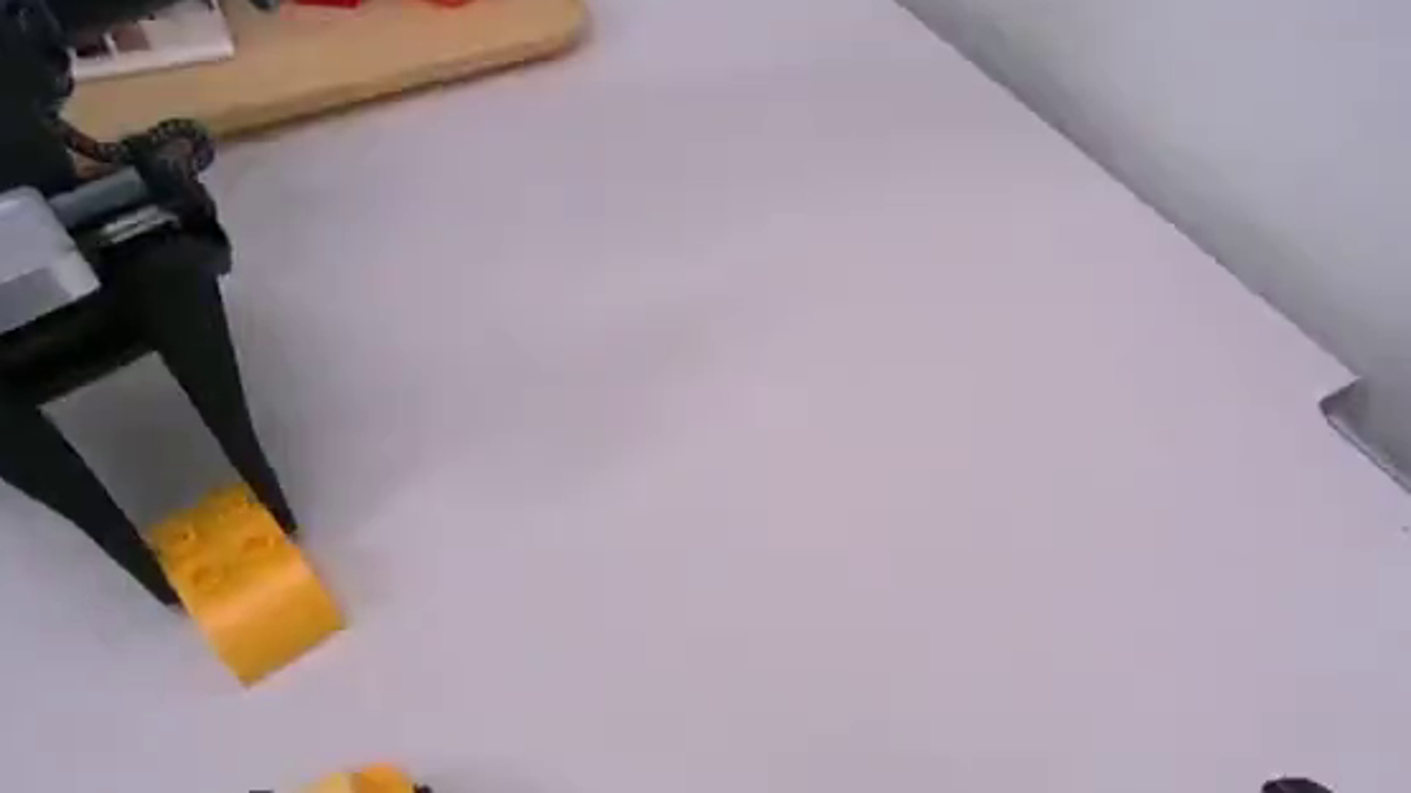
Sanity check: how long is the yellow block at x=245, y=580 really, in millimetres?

Around 53 millimetres.

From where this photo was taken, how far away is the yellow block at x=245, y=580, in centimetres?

Around 27.6 centimetres.

